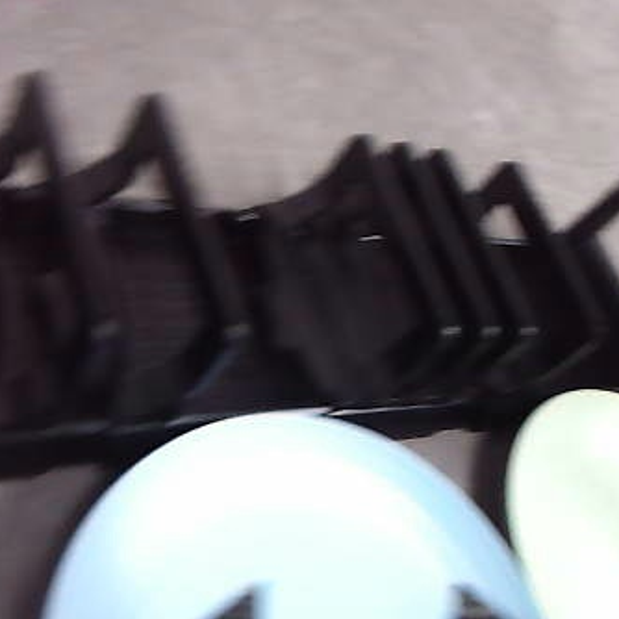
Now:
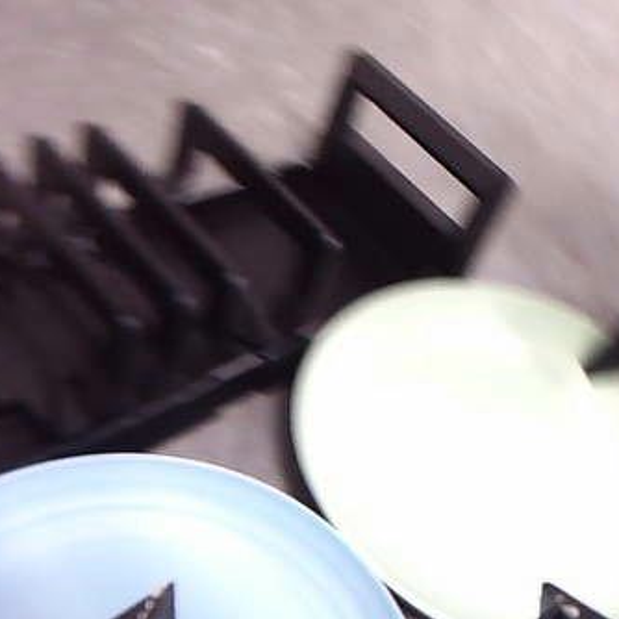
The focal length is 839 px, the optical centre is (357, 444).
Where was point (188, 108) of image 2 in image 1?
[505, 166]
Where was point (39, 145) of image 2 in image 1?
[401, 150]
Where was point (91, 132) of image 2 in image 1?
[439, 156]
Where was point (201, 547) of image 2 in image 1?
[401, 539]
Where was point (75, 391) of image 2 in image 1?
[346, 364]
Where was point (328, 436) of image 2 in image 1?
[522, 488]
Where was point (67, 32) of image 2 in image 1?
[380, 48]
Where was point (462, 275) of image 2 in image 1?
out of view
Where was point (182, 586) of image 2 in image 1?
[378, 566]
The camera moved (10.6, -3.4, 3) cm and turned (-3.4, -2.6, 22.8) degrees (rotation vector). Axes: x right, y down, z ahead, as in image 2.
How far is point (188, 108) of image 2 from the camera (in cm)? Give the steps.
Same point in image 1: (505, 166)
Lens distortion: small
Without the rotation = (505, 166) rotated by (3.4, 2.6, -22.8) degrees = (414, 64)
Parallax in x = 414 - 188 = 226 px
Pixels from centre = 414 - 357 = 57 px
Depth = (focal length × move right - pixels from centre × move ahead) / parallax = (839 × 10.6 - 57 × 3) / 226 = (8893.4 - 171) / 226 = 8722.4 / 226 = 38.6 cm
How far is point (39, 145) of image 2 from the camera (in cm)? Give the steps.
Same point in image 1: (401, 150)
Lens distortion: small
Without the rotation = (401, 150) rotated by (3.4, 2.6, -22.8) degrees = (309, 93)
Parallax in x = 309 - 39 = 270 px
Pixels from centre = 309 - 357 = -48 px
Depth = (focal length × move right - pixels from centre × move ahead) / parallax = (839 × 10.6 - (-48) × 3) / 270 = (8893.4 - (-144)) / 270 = 9037.4 / 270 = 33.5 cm
